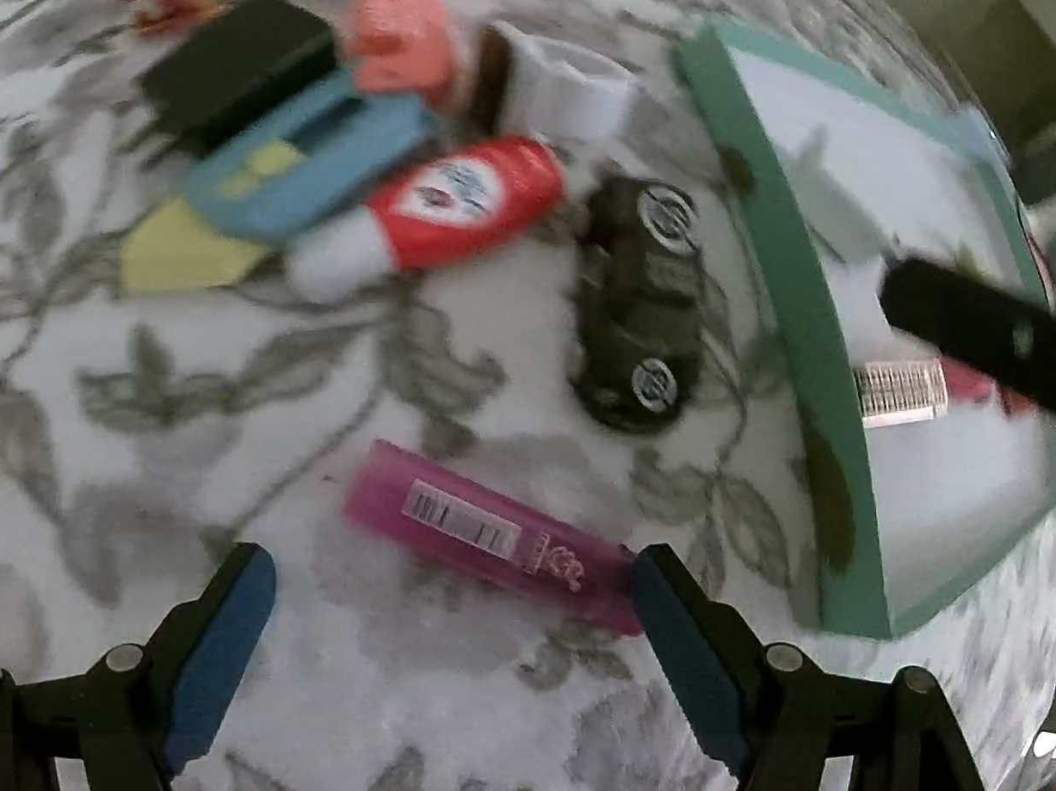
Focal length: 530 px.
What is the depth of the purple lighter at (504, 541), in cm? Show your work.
Physical size: about 1.8 cm
Endpoints: (487, 580), (521, 503)
Size in the image = sqrt((521 - 487)^2 + (580 - 503)^2) = 84 px
Depth = focal length * physical size / size in the image = 530 * 1.8 / 84 = 11.4 cm
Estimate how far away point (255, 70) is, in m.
0.11
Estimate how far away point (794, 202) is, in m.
0.13
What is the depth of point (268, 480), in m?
0.12
